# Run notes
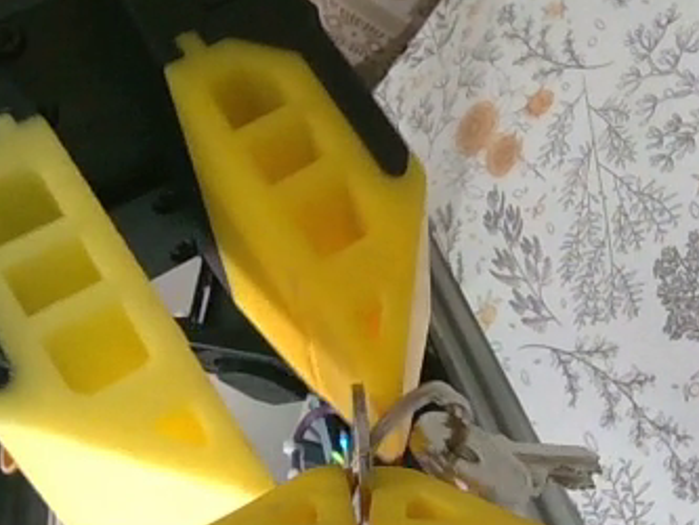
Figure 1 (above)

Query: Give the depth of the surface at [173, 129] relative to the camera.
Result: 0.144 m.
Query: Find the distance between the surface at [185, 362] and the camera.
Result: 0.105 m.
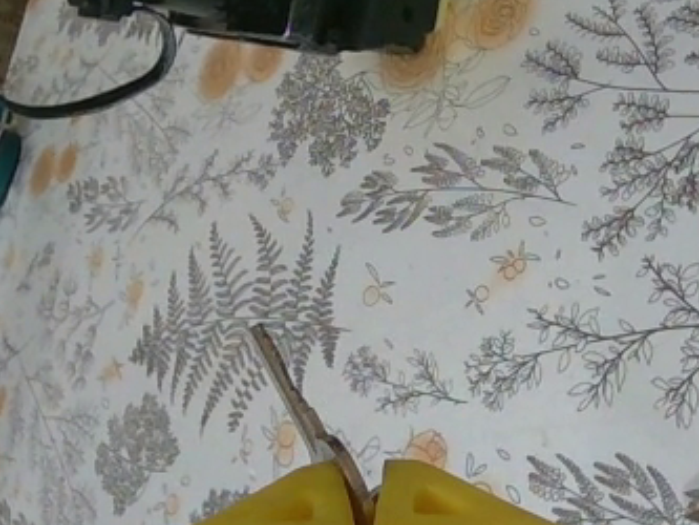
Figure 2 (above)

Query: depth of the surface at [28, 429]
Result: 0.503 m.
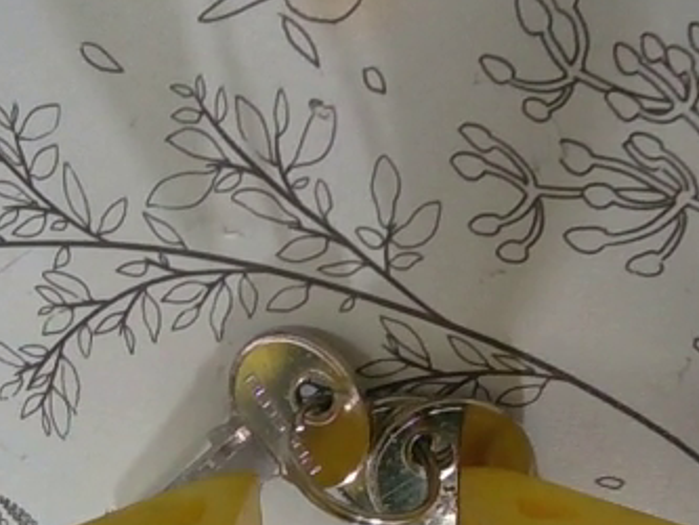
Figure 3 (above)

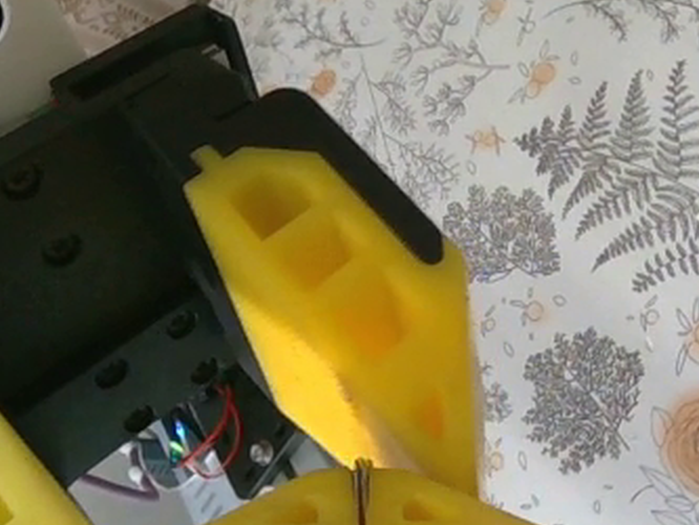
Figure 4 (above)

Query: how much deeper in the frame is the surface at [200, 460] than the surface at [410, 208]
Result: 0.405 m.
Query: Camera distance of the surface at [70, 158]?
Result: 0.131 m.
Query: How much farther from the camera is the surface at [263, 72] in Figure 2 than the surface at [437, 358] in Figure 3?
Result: 0.312 m.
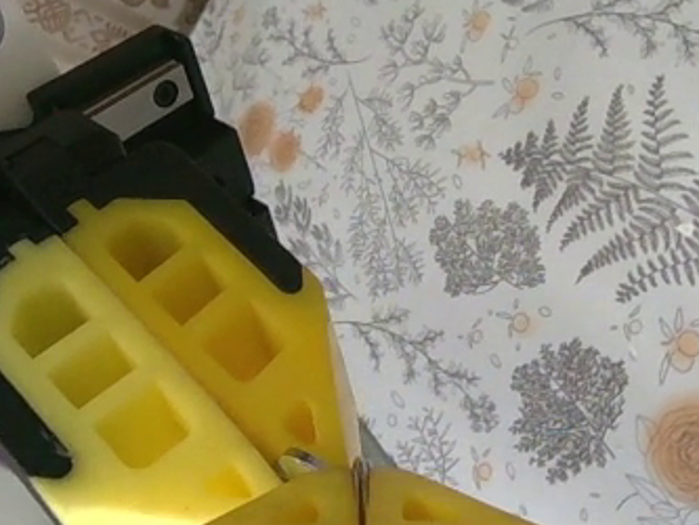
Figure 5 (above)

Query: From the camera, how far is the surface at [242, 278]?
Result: 0.131 m.
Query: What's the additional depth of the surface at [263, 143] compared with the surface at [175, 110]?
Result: 0.392 m.
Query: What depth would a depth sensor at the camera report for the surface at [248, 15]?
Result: 0.613 m.
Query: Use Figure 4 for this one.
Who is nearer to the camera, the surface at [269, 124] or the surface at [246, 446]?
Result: The surface at [269, 124].
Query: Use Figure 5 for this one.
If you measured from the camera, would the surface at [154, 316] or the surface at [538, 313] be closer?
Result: The surface at [154, 316].
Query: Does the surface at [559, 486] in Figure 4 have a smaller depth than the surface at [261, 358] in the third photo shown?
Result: No.
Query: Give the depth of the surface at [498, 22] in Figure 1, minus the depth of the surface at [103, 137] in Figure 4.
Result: 0.432 m.
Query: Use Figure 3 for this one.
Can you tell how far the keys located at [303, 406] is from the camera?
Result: 0.101 m.
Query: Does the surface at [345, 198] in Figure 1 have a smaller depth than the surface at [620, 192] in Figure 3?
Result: No.
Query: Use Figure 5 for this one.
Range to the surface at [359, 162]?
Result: 0.498 m.
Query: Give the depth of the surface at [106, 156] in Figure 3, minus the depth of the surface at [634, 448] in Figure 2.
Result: -0.131 m.
